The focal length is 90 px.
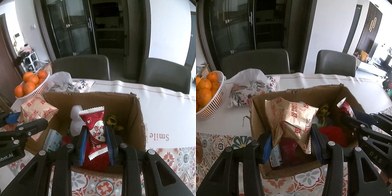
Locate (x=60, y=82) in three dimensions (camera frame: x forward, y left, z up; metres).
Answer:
(0.376, 0.163, 0.069)

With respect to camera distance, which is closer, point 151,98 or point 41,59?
point 151,98

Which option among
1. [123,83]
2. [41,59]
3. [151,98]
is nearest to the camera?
[151,98]

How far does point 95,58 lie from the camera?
0.443m

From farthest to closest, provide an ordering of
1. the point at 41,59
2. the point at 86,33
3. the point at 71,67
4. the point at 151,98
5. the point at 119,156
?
1. the point at 41,59
2. the point at 86,33
3. the point at 71,67
4. the point at 151,98
5. the point at 119,156

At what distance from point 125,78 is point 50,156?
169.0cm

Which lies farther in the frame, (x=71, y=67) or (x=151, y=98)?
(x=71, y=67)

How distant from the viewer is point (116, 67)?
191.2 cm

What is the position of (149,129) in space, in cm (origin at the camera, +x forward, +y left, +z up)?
(26.4, -17.2, -10.4)

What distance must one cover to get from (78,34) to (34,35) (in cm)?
84.9

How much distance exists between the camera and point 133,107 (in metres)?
0.187

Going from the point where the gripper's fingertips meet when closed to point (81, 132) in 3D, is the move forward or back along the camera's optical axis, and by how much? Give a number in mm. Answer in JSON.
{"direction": "back", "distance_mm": 27}

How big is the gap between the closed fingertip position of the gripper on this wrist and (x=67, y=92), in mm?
118

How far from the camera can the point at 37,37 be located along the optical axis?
1095 mm

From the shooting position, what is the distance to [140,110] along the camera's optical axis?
0.149 meters

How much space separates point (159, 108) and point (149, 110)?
0.161ft

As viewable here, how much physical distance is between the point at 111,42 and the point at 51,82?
9.053 ft

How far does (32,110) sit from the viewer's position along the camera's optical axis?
11.4 cm

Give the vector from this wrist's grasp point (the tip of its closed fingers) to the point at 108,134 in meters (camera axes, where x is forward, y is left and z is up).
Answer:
(-0.030, -0.013, 0.004)

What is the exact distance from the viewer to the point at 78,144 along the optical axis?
0.257 feet

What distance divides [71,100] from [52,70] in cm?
44.4

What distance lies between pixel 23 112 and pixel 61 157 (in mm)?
104

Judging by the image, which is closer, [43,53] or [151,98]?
[151,98]

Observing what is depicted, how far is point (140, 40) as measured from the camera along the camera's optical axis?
1.054 meters

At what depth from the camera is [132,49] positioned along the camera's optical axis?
1.205m

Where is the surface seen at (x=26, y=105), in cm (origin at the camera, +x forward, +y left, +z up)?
(11.5, 11.4, -0.9)

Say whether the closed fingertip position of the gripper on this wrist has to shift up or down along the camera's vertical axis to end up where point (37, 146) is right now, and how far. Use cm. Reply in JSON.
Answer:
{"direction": "down", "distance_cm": 8.1}
